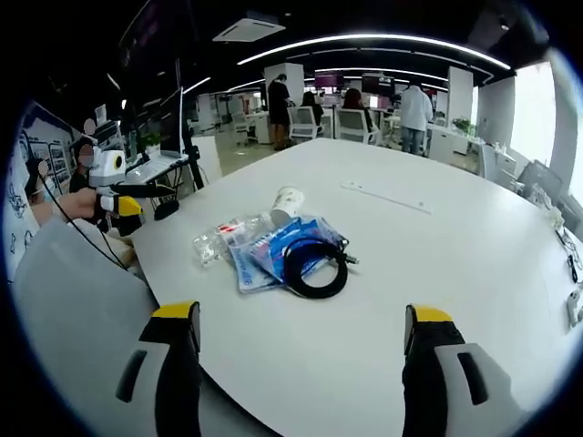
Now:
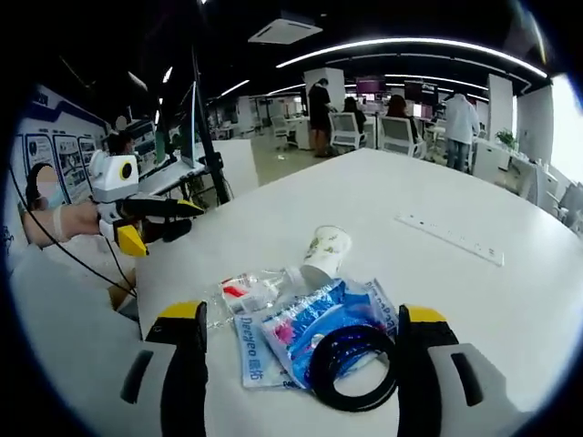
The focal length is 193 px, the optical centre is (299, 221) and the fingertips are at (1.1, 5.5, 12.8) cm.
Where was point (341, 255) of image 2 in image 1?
[297, 204]
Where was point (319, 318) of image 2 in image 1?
[285, 237]
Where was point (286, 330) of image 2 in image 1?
[264, 247]
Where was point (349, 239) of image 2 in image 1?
[302, 195]
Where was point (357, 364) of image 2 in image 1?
[316, 266]
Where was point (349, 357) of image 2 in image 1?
[309, 260]
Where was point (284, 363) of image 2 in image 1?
[267, 267]
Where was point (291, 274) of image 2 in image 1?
[264, 218]
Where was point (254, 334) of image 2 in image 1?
[243, 257]
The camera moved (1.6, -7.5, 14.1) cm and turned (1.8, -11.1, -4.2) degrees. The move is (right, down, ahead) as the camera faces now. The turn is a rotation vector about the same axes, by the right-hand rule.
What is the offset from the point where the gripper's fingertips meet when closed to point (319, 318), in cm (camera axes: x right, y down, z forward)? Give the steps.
Same point in image 1: (285, 237)
Lens distortion: too large to triangulate
Depth by eye ≈ 20.5 cm
Right of the camera ≈ 2.3 cm
Down from the camera ≈ 11.4 cm
From the fingertips = (right, down, depth) - fingertips = (2.3, 11.4, 20.5) - (1.1, 5.5, 12.8) = (1.2, 5.9, 7.7) cm
Between the fingers? no
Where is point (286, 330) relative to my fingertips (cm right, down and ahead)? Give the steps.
Same point in image 1: (264, 247)
Lens distortion: too large to triangulate
Depth by eye ≈ 20.6 cm
Right of the camera ≈ -1.6 cm
Down from the camera ≈ 13.3 cm
From the fingertips = (right, down, depth) - fingertips = (-1.6, 13.3, 20.6) - (1.1, 5.5, 12.8) = (-2.7, 7.8, 7.8) cm
Between the fingers? no
